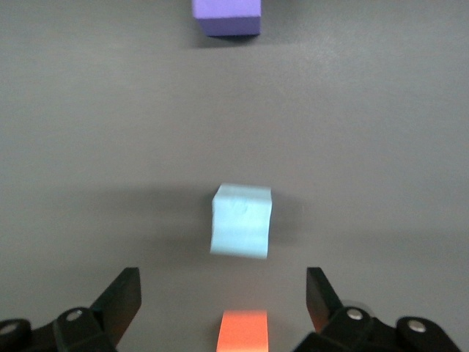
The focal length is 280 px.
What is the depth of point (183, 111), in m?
0.33
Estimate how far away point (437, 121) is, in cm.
31.3
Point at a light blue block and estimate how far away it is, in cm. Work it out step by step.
Location: (242, 207)
Edges: (212, 218), (268, 223)
Apparent span = sqrt((268 - 212)^2 + (223 - 218)^2) = 56 px
Real span ≈ 5.6 cm
Distance from the camera = focal length * real span / apparent span = 280 * 5.6 / 56 = 28.0 cm
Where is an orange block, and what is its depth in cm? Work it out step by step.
Location: (243, 330)
Edges: (220, 331), (267, 331)
Apparent span = 267 - 220 = 47 px
Real span ≈ 5.9 cm
Distance from the camera = focal length * real span / apparent span = 280 * 5.9 / 47 = 35.1 cm
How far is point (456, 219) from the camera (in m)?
0.33
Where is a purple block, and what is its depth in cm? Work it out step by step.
Location: (220, 17)
Edges: (195, 17), (260, 17)
Apparent span = 260 - 195 = 65 px
Real span ≈ 6.0 cm
Distance from the camera = focal length * real span / apparent span = 280 * 6.0 / 65 = 25.8 cm
